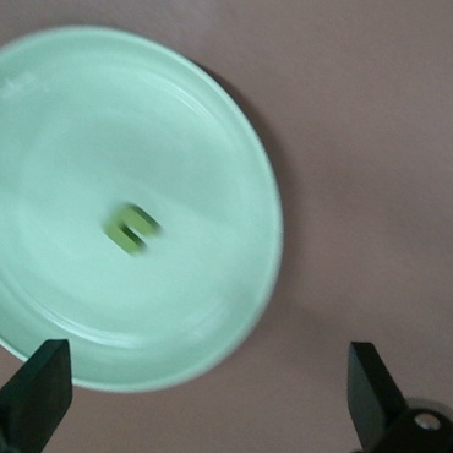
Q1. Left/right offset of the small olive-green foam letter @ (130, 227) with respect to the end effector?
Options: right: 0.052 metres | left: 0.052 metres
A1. left: 0.052 metres

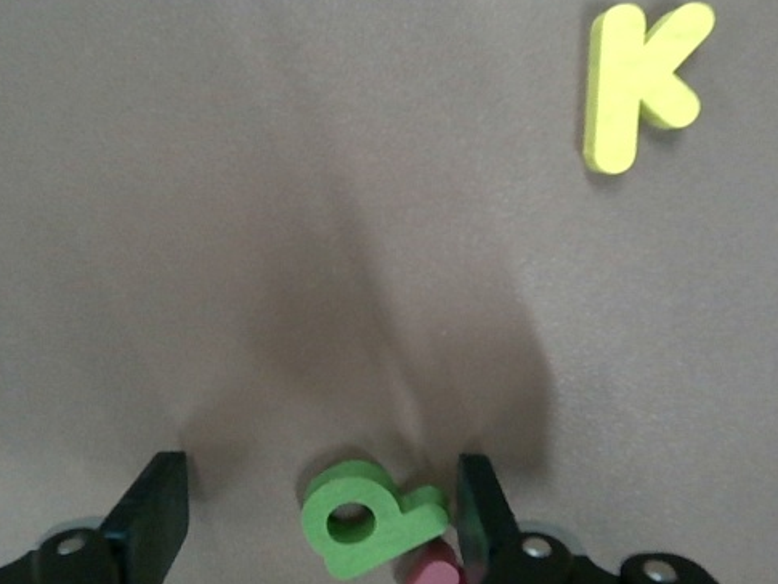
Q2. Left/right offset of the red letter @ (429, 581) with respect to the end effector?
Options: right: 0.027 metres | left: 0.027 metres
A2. right: 0.027 metres

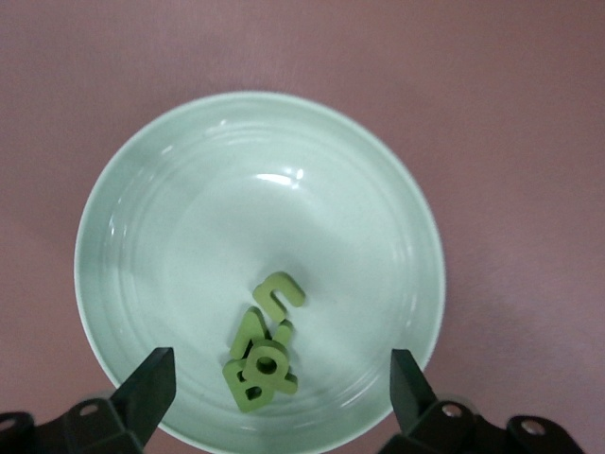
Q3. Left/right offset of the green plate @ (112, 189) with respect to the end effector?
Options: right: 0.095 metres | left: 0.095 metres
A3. left: 0.095 metres

